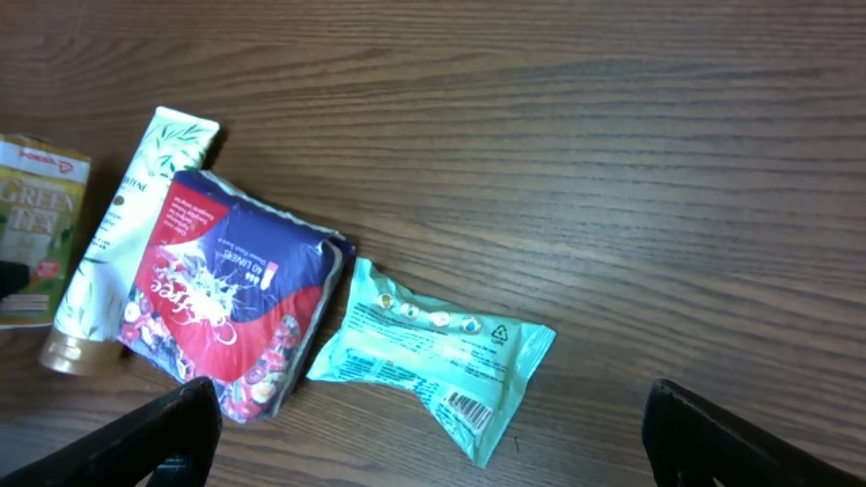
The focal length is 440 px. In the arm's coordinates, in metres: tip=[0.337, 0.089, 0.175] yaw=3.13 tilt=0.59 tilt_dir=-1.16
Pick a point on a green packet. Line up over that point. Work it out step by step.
Green packet: at (413, 344)
Going straight down, the gripper lands at: (507, 332)
Offset right in the image ≈ -0.053 m
Offset up in the image ≈ -0.008 m
Image right, in the arm's axes = (cos(yaw), sin(yaw)) = (cos(3.13), sin(3.13)) = (-1.000, 0.012)
Image up, in the arm's axes = (-sin(yaw), cos(yaw)) = (-0.012, -1.000)
Move = offset right × image right + offset up × image up = -0.053 × (-1.000, 0.012) + (-0.008) × (-0.012, -1.000) = (0.053, 0.007) m
Goal = tip + move = (0.337, 0.089) + (0.053, 0.007) = (0.390, 0.096) m
Length of the move = √(0.053² + 0.007²) = 0.053 m
Already lined up (within 0.02 m)? 0.053 ≥ 0.02, so no
